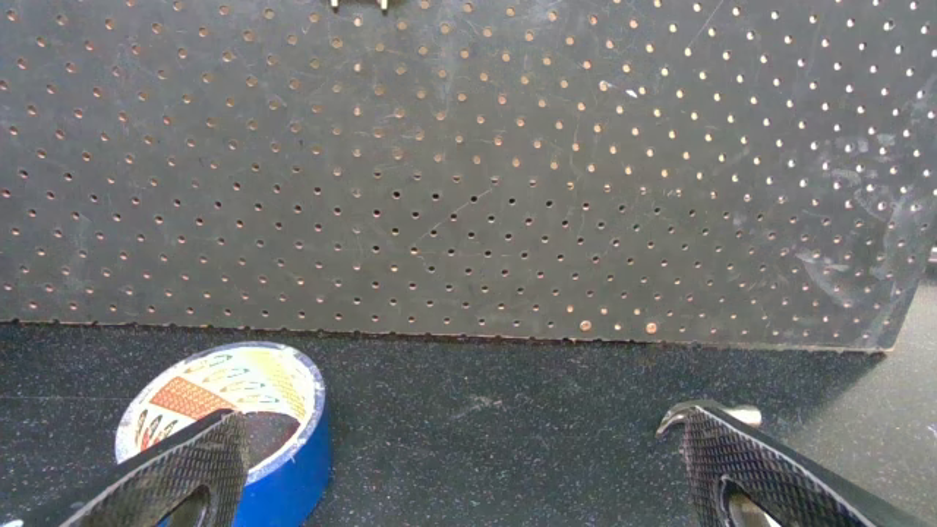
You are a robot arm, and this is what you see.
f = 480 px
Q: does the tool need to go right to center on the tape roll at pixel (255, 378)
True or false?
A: false
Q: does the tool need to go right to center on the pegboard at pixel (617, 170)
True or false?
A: true
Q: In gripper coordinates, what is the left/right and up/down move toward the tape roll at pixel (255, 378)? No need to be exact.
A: The gripper should go 12 cm to the left and 11 cm down.
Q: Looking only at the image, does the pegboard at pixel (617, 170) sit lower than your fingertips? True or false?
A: False.
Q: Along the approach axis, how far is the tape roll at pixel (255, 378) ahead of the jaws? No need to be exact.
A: The tape roll at pixel (255, 378): 13 cm.
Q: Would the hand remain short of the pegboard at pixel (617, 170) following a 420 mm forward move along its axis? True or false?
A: false
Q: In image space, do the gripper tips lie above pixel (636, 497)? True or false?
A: True.
